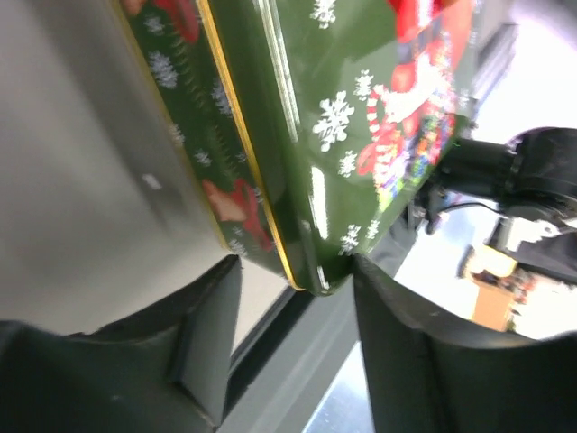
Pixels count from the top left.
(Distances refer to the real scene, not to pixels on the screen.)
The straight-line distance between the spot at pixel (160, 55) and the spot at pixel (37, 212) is 6.1 cm.
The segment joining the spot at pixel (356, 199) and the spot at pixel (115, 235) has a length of 9.1 cm.
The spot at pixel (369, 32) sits 11.1 cm from the camera.
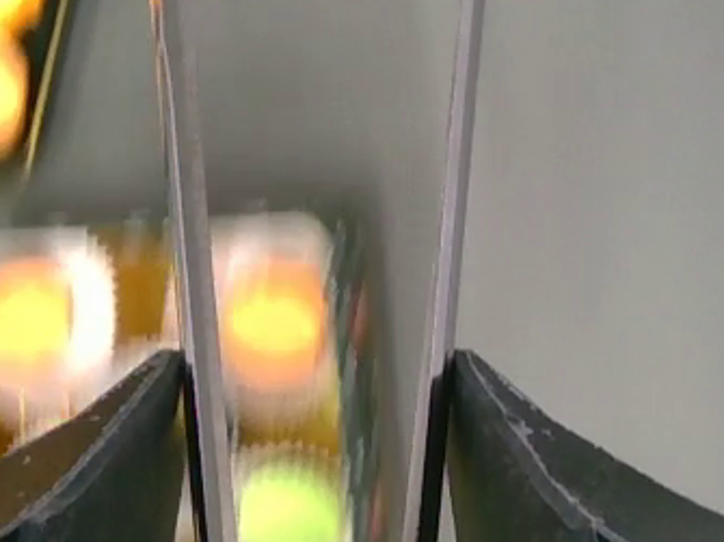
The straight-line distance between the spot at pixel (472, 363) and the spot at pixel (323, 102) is 21.8 cm.
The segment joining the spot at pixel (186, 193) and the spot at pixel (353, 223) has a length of 7.2 cm.
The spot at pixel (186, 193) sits 35.3 cm from the camera.
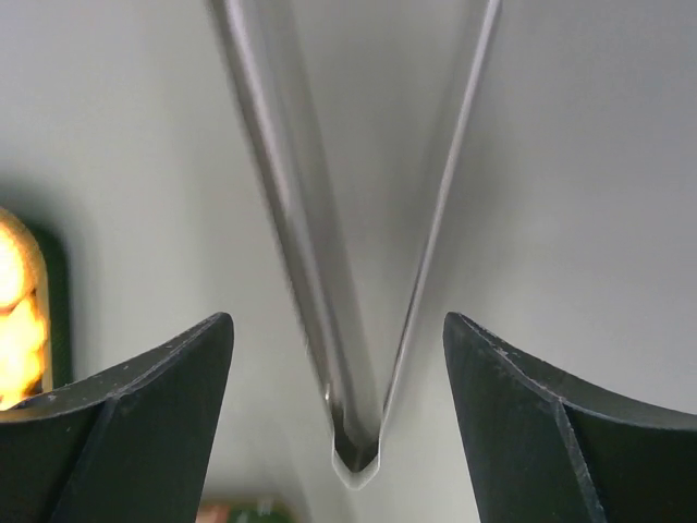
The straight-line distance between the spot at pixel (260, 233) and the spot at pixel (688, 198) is 16.8 cm.
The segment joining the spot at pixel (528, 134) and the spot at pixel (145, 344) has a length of 21.4 cm.
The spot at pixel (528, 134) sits 15.8 cm from the camera.
